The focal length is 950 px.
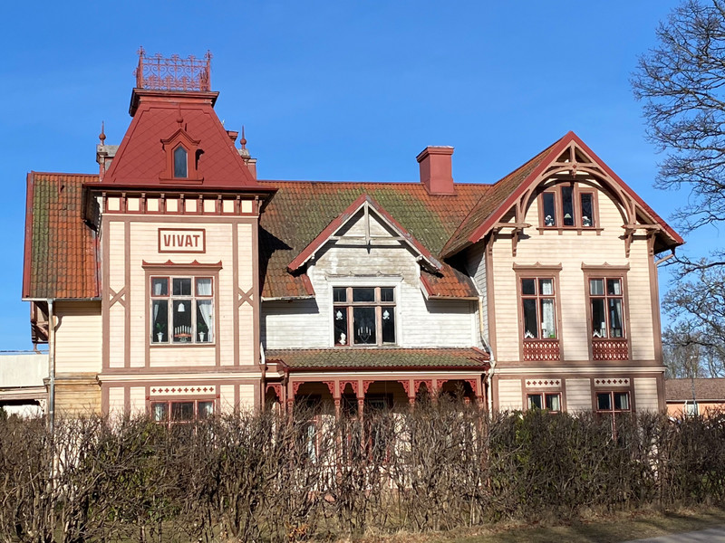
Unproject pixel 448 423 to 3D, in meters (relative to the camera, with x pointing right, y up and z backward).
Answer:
(1.64, -2.91, -18.33)

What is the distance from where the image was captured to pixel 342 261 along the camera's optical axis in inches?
1094

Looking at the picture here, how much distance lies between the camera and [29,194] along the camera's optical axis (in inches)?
1139

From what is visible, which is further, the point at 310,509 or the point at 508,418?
the point at 508,418

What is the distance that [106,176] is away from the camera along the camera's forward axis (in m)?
25.1

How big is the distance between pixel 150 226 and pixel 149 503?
1144cm

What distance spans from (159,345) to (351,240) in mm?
6515

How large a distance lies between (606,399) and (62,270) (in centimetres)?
1582

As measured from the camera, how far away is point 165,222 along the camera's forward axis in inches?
992

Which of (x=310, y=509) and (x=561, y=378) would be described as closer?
(x=310, y=509)

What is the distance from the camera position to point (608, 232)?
1121 inches

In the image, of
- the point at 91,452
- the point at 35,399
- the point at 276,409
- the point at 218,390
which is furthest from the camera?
the point at 35,399

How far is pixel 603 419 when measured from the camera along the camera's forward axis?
20.9m

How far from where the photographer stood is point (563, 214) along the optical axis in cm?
2831

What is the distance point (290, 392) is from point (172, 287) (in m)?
4.17

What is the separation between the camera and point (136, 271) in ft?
81.5

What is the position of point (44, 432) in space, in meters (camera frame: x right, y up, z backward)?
(-4.83, -2.45, -14.52)

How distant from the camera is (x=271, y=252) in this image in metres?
28.0

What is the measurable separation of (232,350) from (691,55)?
14.8 metres

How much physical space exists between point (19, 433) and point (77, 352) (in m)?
11.2

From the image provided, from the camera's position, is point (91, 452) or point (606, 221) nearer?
point (91, 452)

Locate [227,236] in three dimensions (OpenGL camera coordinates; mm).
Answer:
(-3614, 931, -25469)

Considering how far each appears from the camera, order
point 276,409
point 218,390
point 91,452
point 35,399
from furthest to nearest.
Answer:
point 35,399 → point 218,390 → point 276,409 → point 91,452
